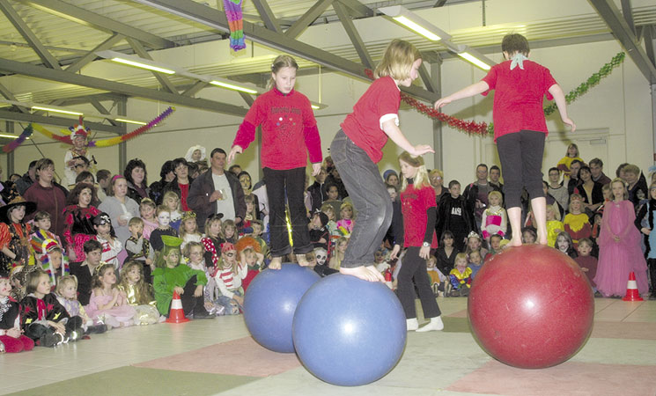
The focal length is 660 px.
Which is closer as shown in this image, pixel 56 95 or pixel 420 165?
pixel 420 165

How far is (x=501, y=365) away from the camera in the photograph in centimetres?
501

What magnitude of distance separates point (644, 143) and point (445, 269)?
6950mm

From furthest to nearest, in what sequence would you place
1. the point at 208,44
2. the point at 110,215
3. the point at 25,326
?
the point at 208,44 > the point at 110,215 > the point at 25,326

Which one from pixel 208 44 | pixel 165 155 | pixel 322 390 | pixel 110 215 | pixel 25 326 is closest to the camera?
pixel 322 390

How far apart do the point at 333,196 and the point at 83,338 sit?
6468 millimetres

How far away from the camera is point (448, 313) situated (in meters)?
8.62

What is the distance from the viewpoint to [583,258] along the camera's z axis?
35.2 ft

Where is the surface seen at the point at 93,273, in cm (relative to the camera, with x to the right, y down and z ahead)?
(-292, 94, 826)

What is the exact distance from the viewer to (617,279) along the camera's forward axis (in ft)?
33.0

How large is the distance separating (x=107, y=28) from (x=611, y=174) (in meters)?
12.5

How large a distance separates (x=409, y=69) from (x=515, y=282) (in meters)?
1.72

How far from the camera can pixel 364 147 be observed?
4.81 metres

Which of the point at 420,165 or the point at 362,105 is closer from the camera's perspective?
the point at 362,105

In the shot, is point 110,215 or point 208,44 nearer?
point 110,215

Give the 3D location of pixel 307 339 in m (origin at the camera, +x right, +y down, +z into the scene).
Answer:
(-0.13, 0.93, 4.38)

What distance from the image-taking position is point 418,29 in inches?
444

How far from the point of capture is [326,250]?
36.7ft

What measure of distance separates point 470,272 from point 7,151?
1626cm

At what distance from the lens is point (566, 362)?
5074mm

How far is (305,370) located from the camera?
16.5ft

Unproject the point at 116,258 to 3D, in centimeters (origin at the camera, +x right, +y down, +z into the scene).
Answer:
(-280, 80, 877)

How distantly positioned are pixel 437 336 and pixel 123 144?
59.5ft
